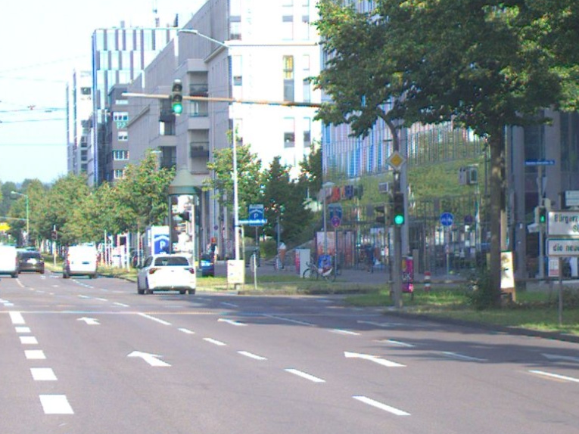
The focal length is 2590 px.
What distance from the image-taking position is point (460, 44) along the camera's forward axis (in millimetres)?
57590

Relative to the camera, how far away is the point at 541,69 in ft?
193

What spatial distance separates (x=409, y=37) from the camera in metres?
59.1

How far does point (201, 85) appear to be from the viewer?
2601 inches

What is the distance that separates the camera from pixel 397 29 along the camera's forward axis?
6096 centimetres

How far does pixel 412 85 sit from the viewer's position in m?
59.2

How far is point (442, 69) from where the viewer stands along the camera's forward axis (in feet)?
194

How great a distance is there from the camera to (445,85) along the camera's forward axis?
60.4 m
